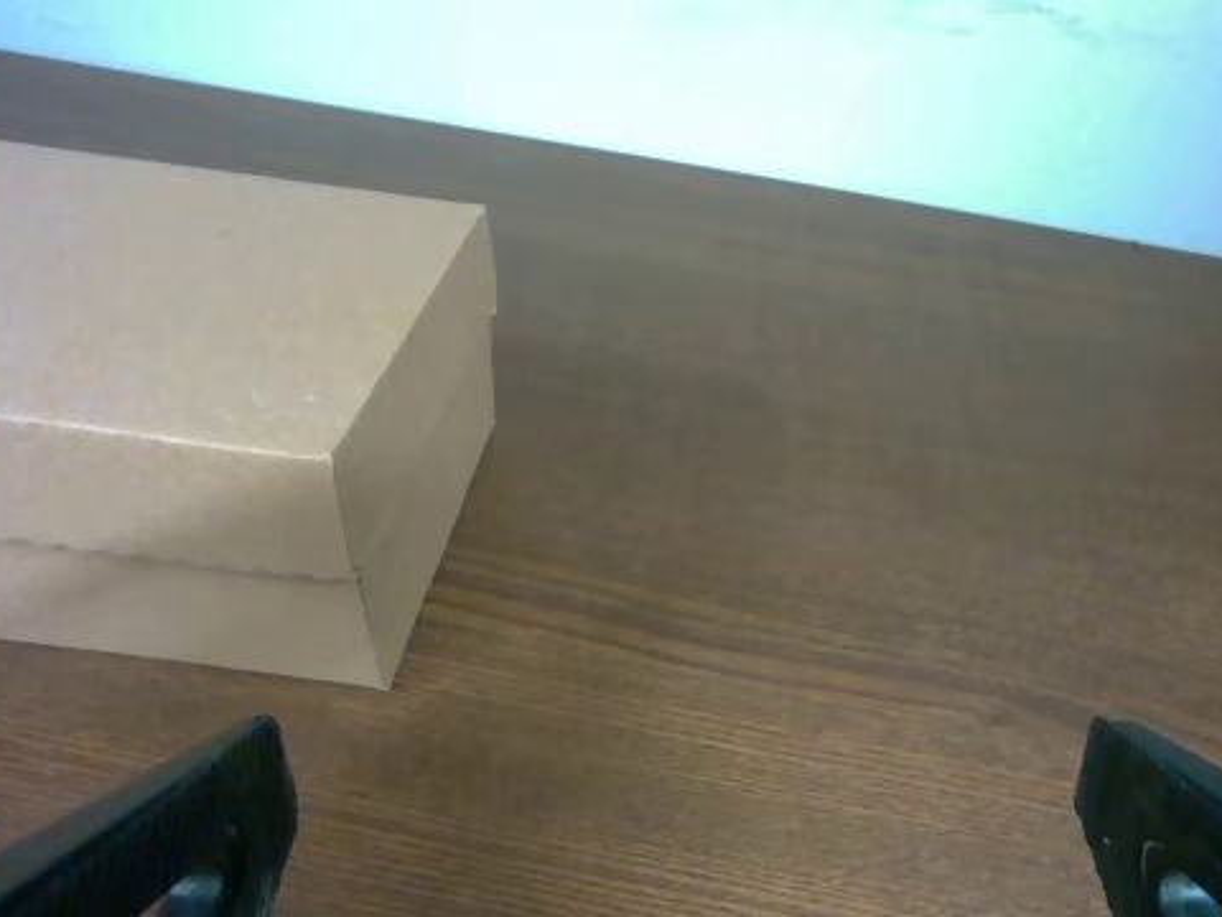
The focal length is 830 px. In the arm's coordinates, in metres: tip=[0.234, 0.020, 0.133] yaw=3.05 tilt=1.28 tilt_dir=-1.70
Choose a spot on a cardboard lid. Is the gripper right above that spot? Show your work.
Cardboard lid: at (154, 314)
Going straight down, the gripper lands: below the picture
Offset right in the picture ≈ -0.143 m
Offset up in the picture ≈ 0.144 m
Picture right, in the arm's axes = (cos(yaw), sin(yaw)) = (cos(3.05), sin(3.05)) = (-0.996, 0.091)
Picture up, in the arm's axes = (-sin(yaw), cos(yaw)) = (-0.091, -0.996)
Move = offset right * picture right + offset up * picture up = -0.143 * (-0.996, 0.091) + 0.144 * (-0.091, -0.996) = (0.129, -0.156) m
New position = tip + move = (0.234, 0.020) + (0.129, -0.156) = (0.363, -0.136) m
Distance to move = sqrt(0.129^2 + (-0.156)^2) = 0.202 m
Lined up (within 0.02 m)? 0.202 >= 0.02, so no
